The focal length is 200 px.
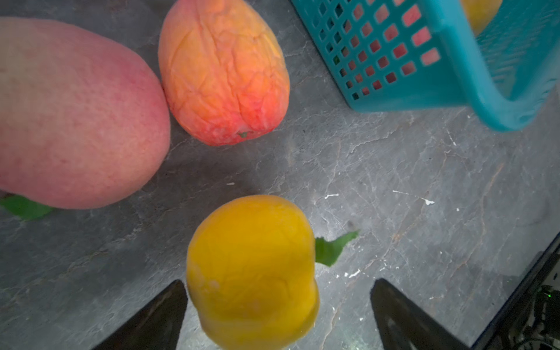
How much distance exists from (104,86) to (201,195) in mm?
82

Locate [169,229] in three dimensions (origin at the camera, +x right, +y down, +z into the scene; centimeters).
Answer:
(-7.4, 3.3, 13.2)

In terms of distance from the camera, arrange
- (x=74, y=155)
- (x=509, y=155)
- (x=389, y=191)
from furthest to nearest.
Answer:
(x=509, y=155) > (x=389, y=191) > (x=74, y=155)

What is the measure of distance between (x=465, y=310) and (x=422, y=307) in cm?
8.3

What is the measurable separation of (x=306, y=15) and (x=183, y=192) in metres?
0.162

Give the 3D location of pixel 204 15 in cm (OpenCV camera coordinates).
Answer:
(-3.3, -6.7, 8.6)

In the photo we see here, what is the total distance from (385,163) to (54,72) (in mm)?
233

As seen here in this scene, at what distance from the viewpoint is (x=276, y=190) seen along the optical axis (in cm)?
16.0

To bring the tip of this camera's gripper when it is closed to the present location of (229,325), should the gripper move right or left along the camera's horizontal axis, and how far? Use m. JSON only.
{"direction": "left", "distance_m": 0.021}

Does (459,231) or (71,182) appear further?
(459,231)

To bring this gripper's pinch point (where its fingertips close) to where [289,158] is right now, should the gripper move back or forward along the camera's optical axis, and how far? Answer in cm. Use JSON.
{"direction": "forward", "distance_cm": 7.1}

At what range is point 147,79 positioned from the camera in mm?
90

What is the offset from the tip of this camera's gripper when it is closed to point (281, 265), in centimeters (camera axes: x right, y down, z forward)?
(0.1, -1.5, -1.2)

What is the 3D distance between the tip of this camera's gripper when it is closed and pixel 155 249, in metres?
0.088

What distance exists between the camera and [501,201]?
0.281 meters

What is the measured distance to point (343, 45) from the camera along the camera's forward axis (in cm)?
14.5

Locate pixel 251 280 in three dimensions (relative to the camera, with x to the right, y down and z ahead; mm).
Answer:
(-11, 40, 81)

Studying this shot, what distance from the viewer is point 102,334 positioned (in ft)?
0.386

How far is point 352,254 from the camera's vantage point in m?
0.186

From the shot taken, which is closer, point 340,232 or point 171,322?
point 171,322

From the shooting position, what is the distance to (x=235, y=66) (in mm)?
87

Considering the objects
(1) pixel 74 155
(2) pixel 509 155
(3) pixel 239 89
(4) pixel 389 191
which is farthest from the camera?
(2) pixel 509 155

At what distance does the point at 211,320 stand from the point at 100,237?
0.090 metres

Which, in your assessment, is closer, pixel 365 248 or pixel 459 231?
pixel 365 248

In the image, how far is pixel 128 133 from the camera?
0.077 m

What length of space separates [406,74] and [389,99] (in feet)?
0.071

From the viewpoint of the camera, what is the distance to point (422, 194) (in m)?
0.223
